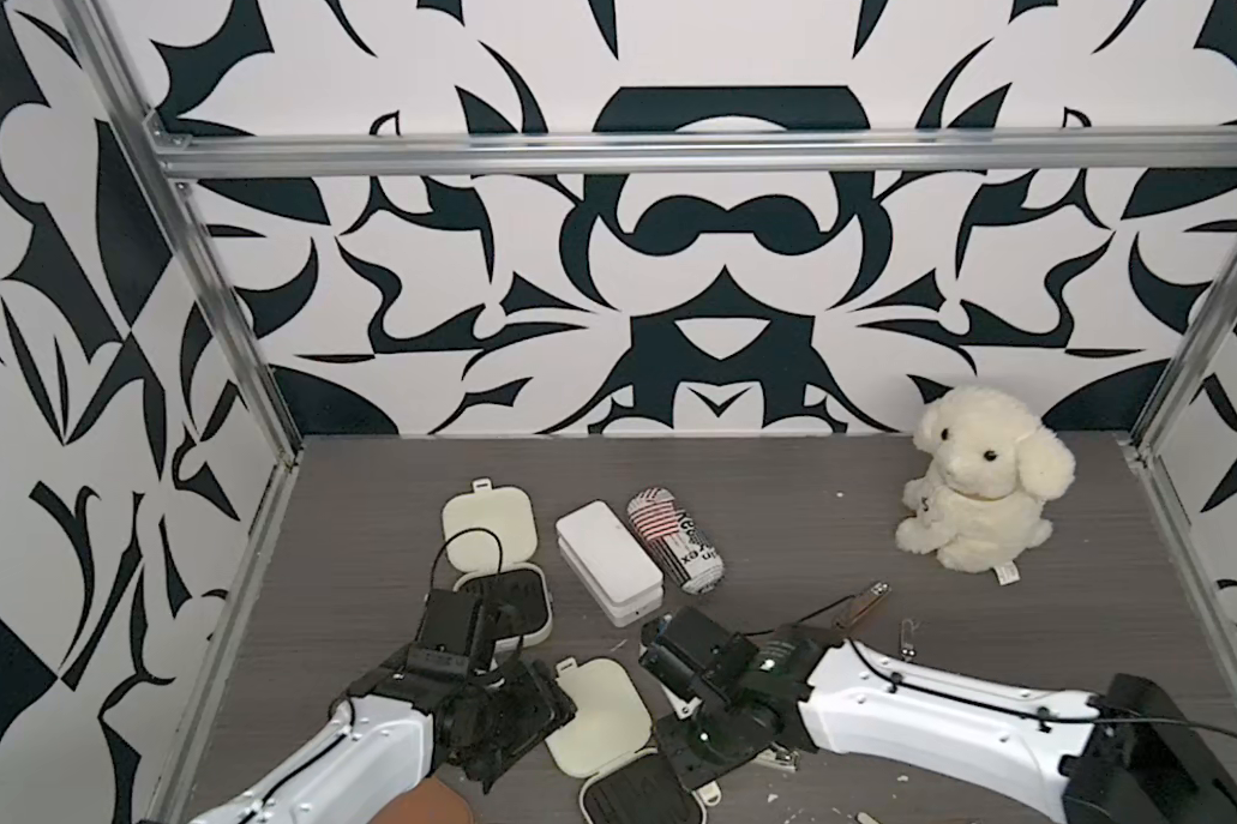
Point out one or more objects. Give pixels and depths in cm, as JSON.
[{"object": "flag pattern can", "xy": [656, 515], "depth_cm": 110.3}]
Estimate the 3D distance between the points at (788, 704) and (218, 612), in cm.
82.4
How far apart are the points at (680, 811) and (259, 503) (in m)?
0.728
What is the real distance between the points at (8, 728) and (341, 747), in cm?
41.4
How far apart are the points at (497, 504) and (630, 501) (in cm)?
16.4
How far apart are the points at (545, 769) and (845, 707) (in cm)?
43.4
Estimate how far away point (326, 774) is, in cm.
53.4
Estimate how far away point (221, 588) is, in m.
1.130
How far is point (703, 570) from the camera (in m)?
1.056
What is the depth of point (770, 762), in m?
0.931
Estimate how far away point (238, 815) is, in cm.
48.0
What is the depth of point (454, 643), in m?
0.713
